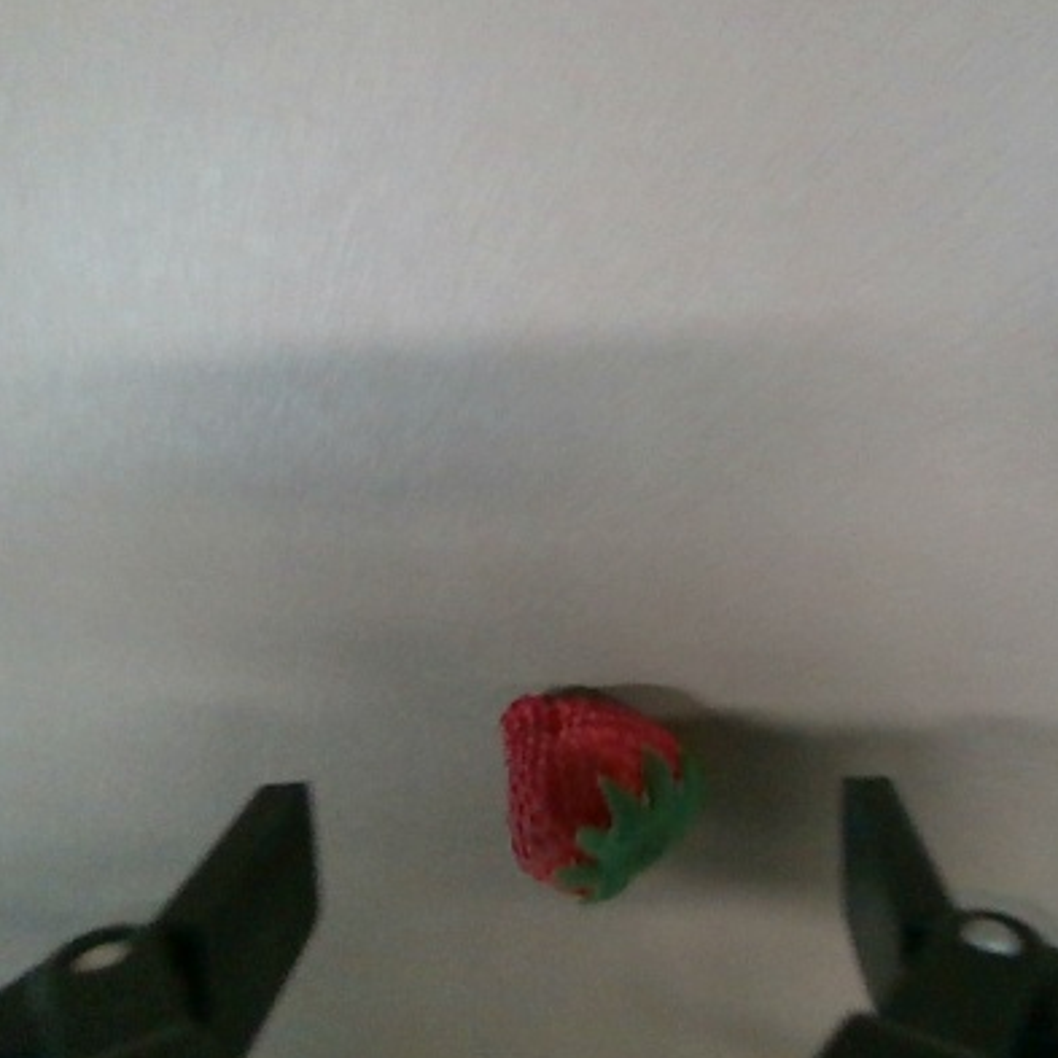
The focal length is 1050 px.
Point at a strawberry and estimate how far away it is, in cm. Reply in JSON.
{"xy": [601, 782], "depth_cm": 17.1}
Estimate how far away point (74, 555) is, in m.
0.217
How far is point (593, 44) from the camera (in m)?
0.176
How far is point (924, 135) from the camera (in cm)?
16.7
